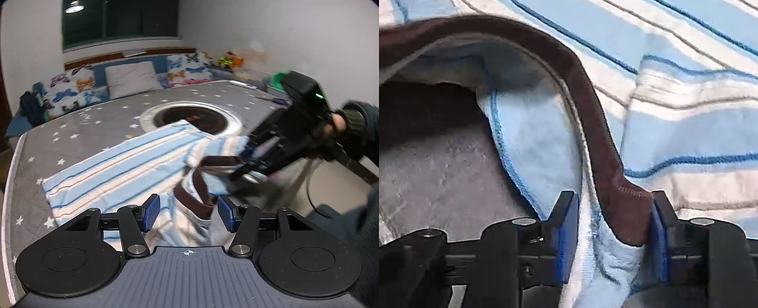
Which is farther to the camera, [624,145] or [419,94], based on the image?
[419,94]

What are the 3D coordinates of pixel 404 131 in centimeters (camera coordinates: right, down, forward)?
(-9.8, -1.2, 25.3)

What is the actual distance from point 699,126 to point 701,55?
78 mm

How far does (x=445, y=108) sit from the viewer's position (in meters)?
0.26

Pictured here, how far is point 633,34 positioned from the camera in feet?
0.89

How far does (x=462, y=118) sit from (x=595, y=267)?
0.468ft

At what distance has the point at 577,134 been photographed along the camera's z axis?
0.17m

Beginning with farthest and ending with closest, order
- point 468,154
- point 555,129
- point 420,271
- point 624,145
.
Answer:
point 468,154
point 624,145
point 555,129
point 420,271

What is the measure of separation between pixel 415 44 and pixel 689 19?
0.18 meters

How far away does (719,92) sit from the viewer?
0.20 m

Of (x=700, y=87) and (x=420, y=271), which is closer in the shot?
(x=420, y=271)

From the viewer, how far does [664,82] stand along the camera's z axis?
232mm

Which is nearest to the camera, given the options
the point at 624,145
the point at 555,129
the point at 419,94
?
the point at 555,129

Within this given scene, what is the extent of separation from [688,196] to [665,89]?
0.251ft

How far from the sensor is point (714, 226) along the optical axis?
96mm

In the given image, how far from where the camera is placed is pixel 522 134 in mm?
183

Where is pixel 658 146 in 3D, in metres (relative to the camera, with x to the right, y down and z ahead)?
(0.041, -0.003, 0.203)

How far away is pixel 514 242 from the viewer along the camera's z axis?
0.302 feet

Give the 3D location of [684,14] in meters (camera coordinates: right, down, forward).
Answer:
(0.077, -0.093, 0.279)

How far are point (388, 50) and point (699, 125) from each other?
140 millimetres

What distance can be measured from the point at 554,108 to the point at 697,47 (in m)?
0.12

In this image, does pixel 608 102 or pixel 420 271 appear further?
pixel 608 102

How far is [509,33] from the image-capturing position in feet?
0.54
